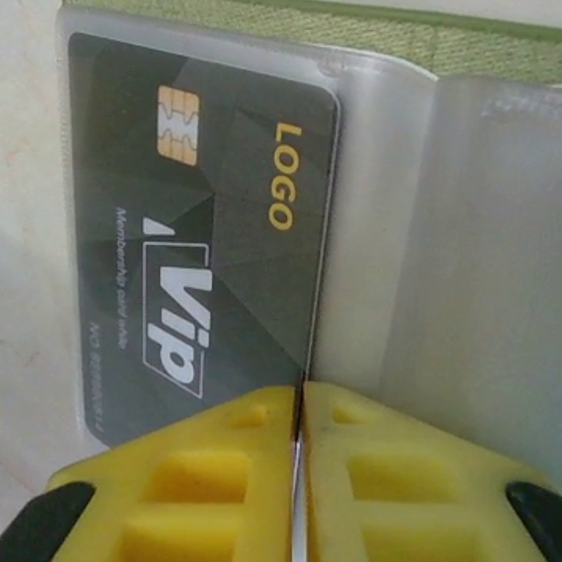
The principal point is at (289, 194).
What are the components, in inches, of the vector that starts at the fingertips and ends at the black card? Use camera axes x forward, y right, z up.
(0.1, -0.6, 1.0)
